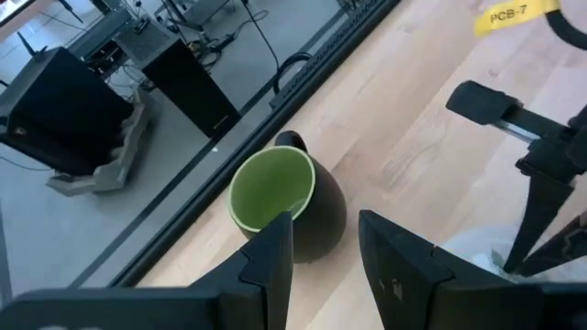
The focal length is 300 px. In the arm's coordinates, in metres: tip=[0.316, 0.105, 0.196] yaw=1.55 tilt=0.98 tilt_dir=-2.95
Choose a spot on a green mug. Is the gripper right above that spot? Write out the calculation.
Green mug: pixel (274, 192)
Where the gripper would land: (376, 310)
Gap right in the image ≈ -0.078 m
Gap up in the image ≈ 0.101 m
Image right, in the arm's axes = (cos(yaw), sin(yaw)) = (cos(1.55), sin(1.55)) = (0.021, 1.000)
Image up, in the arm's axes = (-sin(yaw), cos(yaw)) = (-1.000, 0.021)
Move = gap right × image right + gap up × image up = -0.078 × (0.021, 1.000) + 0.101 × (-1.000, 0.021) = (-0.103, -0.076) m
Target = tip + move = (0.316, 0.105) + (-0.103, -0.076) = (0.213, 0.029) m
Distance to move = √((-0.103)² + (-0.076)²) = 0.128 m
Lined up (within 0.02 m)? 0.128 ≥ 0.02, so no
